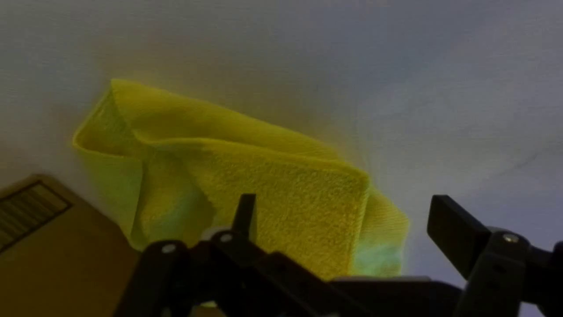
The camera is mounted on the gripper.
Query: Hey, which is nearer the camera, the towel @ (304, 207) or the spot at (47, 176)?
Result: The towel @ (304, 207), it seems.
Query: Work out how far the spot at (418, 297) is from the camera's viewpoint.
Result: 8.9 cm.
Query: How far is the spot at (74, 37) from where the picture was taken?
Result: Approximately 24.7 cm.
Query: Which is farther away in this picture, the spot at (60, 46) or the spot at (243, 282)?
Result: The more distant is the spot at (60, 46).
Query: For this image, determine the depth of the spot at (259, 195).
Result: Looks like 21.3 cm.
Query: Looking at this photo, what's the depth of the spot at (233, 233)?
Result: I'd estimate 11.8 cm.
Query: Measure the straight-line distance from the spot at (259, 195) to the towel @ (304, 207).
Result: It comes to 3.1 cm.
